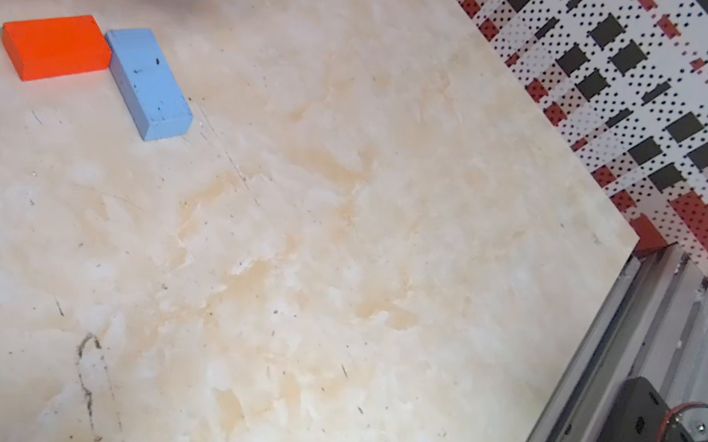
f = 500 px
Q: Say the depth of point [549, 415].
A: 37.1 centimeters.
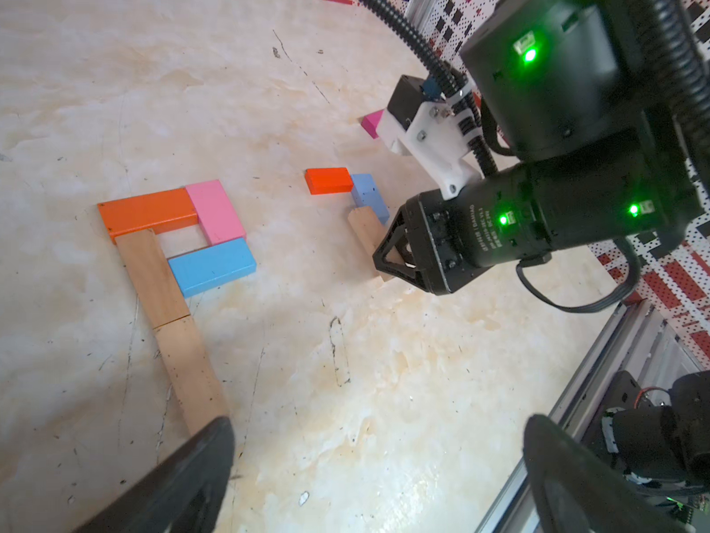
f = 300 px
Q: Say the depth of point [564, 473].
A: 7.0 centimeters.
